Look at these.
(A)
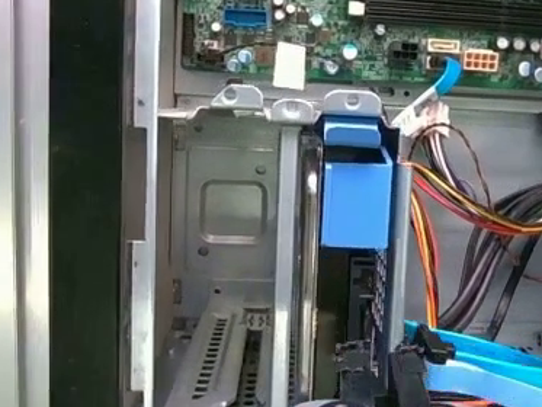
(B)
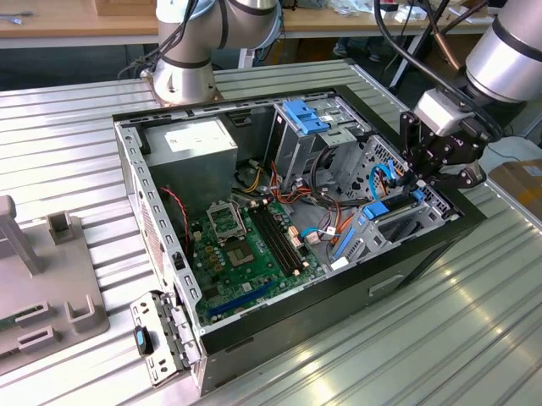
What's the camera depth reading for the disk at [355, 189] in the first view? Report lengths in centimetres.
17.6 cm
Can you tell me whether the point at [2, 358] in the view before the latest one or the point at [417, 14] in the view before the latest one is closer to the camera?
the point at [417, 14] in the view before the latest one
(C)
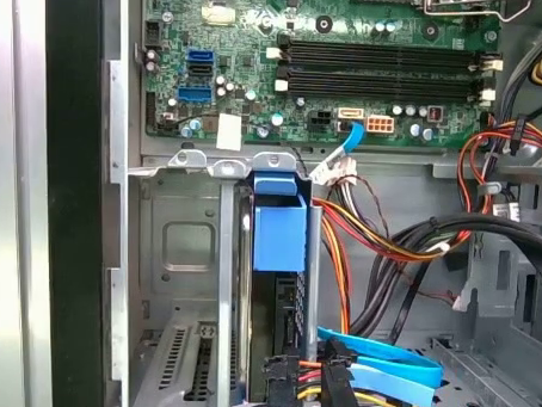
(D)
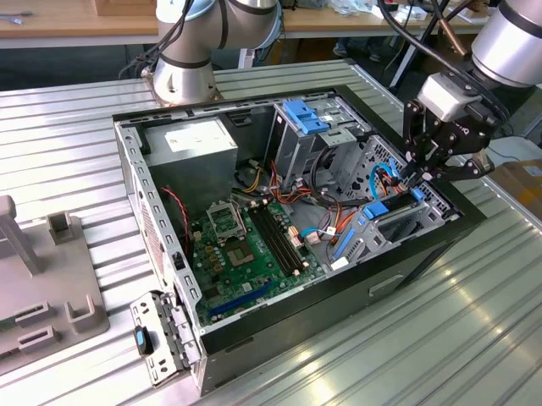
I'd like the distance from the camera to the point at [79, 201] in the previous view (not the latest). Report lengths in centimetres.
16.9 cm
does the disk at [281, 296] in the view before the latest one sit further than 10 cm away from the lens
yes
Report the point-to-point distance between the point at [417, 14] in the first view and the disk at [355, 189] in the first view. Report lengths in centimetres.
16.4 cm
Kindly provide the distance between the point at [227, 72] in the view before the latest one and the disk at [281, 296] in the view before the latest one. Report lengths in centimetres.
18.3 cm
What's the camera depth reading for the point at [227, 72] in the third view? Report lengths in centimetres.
32.4 cm
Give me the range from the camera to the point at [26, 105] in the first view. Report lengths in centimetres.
33.3 cm
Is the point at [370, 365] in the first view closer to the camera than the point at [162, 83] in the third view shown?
yes
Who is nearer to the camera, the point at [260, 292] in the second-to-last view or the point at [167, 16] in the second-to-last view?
the point at [260, 292] in the second-to-last view
